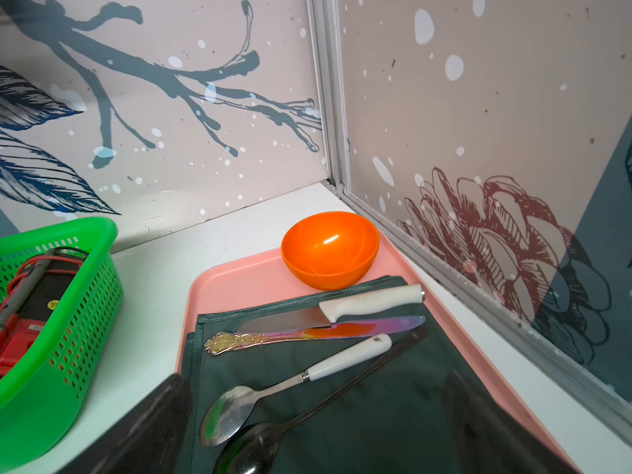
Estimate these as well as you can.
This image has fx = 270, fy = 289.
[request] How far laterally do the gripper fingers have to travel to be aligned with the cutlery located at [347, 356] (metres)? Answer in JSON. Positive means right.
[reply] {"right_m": 0.029}
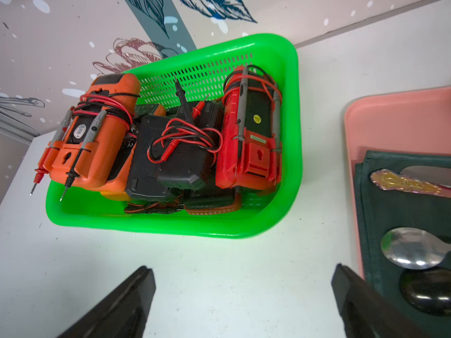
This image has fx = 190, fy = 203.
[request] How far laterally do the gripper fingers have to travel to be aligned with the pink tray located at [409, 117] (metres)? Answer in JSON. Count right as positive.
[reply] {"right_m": 0.226}
